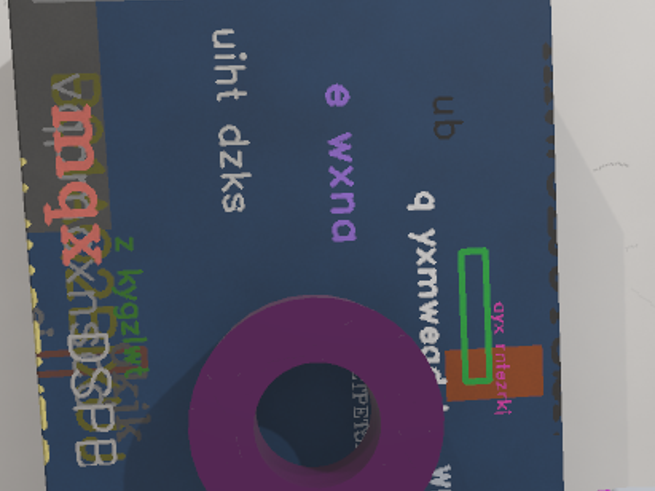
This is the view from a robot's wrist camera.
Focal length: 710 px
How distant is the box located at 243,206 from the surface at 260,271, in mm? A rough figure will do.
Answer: 18 mm.
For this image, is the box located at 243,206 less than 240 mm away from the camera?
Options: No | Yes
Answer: Yes
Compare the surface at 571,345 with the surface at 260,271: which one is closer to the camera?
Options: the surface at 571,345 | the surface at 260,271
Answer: the surface at 260,271
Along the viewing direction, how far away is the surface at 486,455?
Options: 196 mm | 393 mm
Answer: 196 mm
